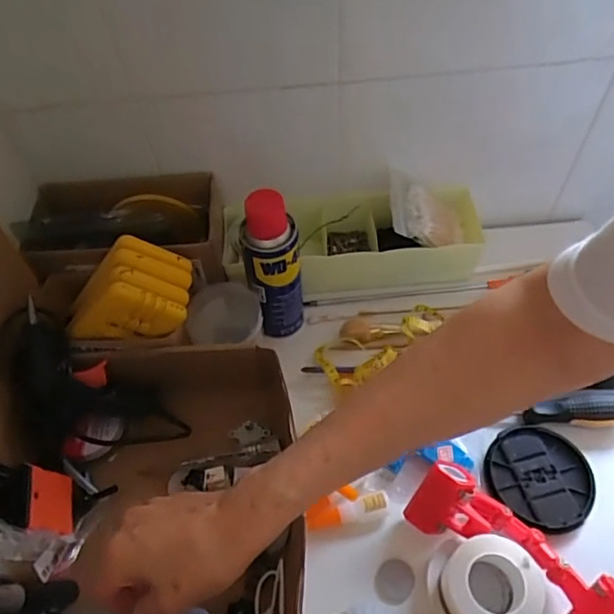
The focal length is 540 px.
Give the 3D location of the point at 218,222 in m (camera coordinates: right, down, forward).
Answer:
(-0.098, -0.093, 0.600)

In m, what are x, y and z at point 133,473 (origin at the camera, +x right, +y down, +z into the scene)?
(-0.160, 0.153, 0.494)

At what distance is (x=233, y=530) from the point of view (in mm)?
313

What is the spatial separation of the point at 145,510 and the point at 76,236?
0.29m

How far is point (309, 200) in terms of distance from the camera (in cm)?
59.8

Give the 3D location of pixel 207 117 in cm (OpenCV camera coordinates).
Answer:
(-9.2, -17.5, 50.4)

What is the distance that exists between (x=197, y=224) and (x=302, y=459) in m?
0.33

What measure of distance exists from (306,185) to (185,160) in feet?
0.42

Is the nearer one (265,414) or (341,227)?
(265,414)

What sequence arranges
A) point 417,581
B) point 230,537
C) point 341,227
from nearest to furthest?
point 230,537
point 417,581
point 341,227

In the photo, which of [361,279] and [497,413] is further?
[361,279]

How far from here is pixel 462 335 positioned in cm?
32.3

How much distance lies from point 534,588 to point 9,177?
58.1cm

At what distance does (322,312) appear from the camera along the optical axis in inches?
22.84

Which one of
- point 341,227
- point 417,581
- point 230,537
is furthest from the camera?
point 341,227

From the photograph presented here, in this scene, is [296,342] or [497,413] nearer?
[497,413]

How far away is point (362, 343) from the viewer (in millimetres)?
558

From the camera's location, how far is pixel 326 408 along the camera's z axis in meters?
0.53

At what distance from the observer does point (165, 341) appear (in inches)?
18.72

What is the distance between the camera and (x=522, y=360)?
31.6 centimetres

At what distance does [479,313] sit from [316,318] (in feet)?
0.88

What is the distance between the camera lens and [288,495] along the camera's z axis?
0.31 meters

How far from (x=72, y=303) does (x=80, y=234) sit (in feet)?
0.24
